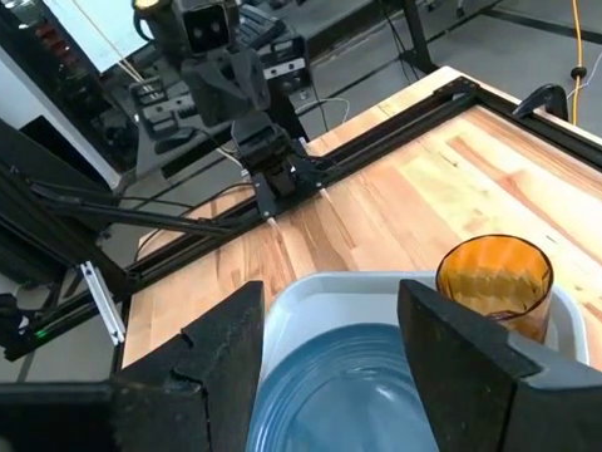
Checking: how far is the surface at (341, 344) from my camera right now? Close to 45.6 centimeters.
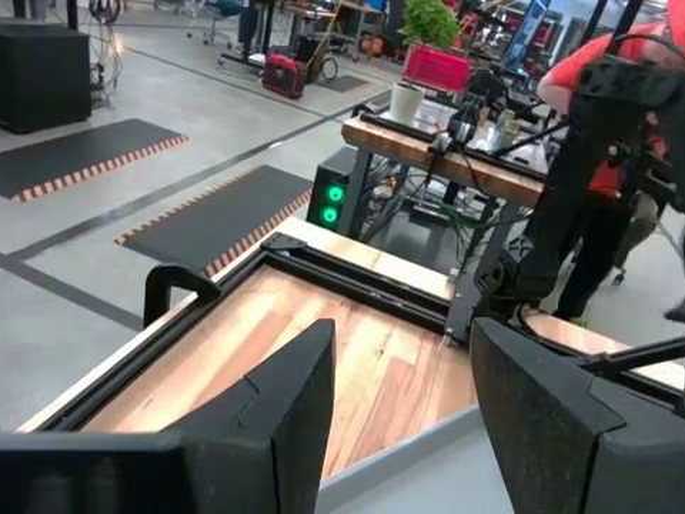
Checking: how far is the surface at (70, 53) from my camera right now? Close to 305.0 centimeters.
